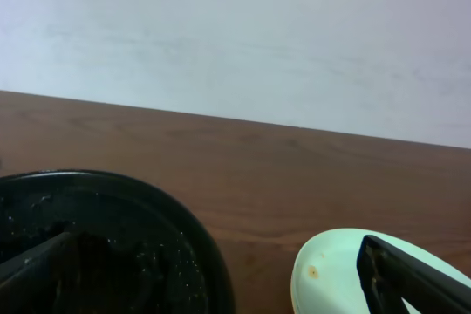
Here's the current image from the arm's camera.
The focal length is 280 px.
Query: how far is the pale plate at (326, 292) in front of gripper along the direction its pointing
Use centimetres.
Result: 11.6
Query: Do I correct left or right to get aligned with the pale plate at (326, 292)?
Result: right
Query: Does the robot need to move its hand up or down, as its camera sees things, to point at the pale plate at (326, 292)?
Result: down
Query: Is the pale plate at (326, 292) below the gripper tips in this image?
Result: yes
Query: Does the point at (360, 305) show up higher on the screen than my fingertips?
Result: no
